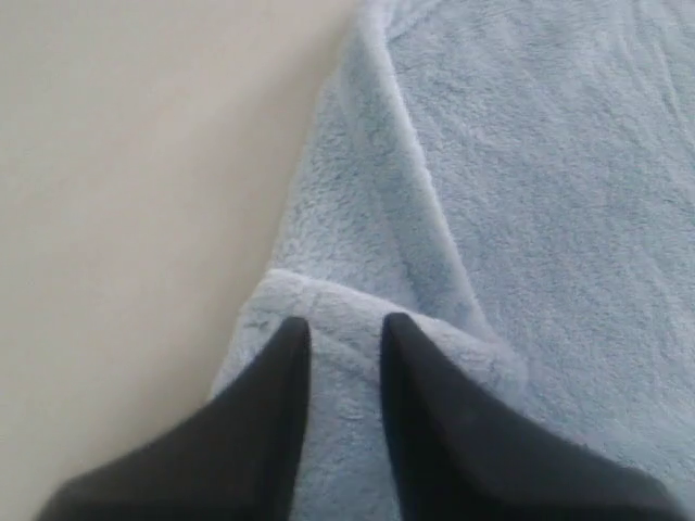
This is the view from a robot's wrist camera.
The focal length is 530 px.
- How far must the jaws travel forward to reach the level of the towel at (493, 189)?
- 10.1 centimeters
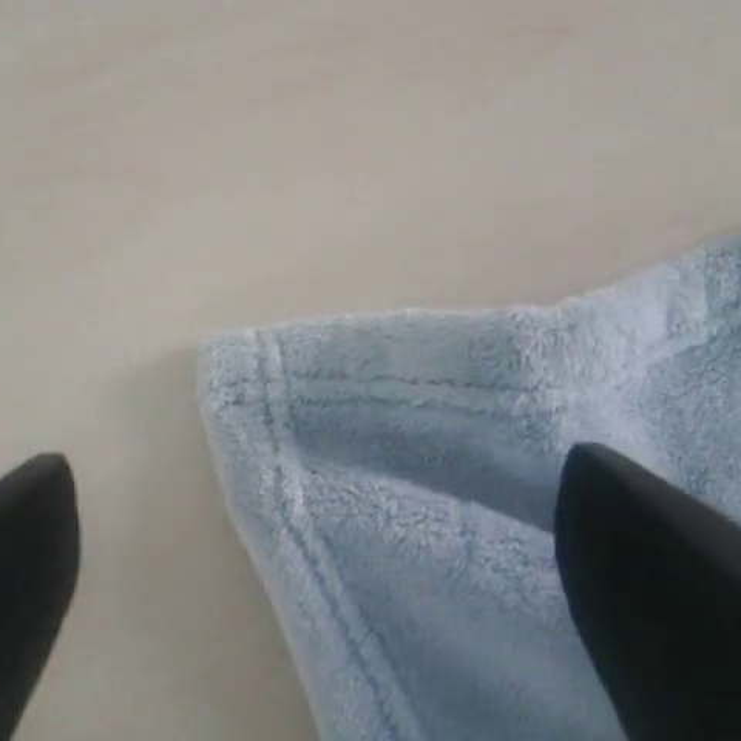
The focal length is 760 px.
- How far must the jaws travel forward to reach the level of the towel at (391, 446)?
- 7.3 centimeters
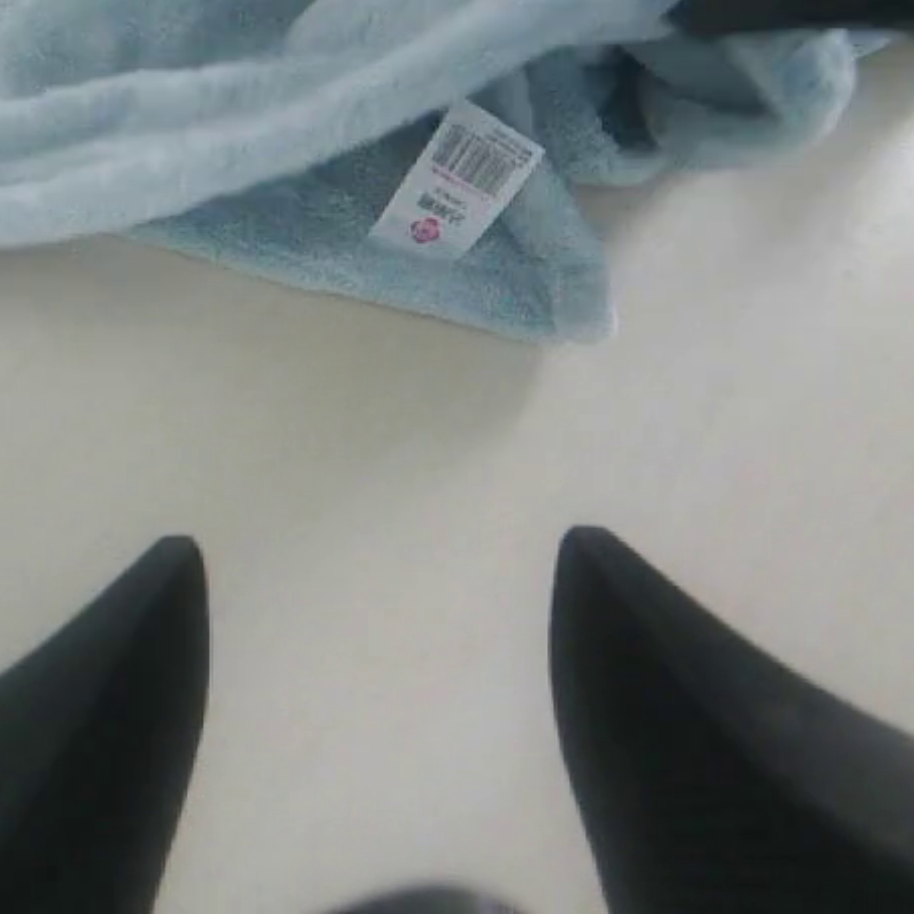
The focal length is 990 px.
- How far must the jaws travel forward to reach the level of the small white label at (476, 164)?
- 16.1 centimeters
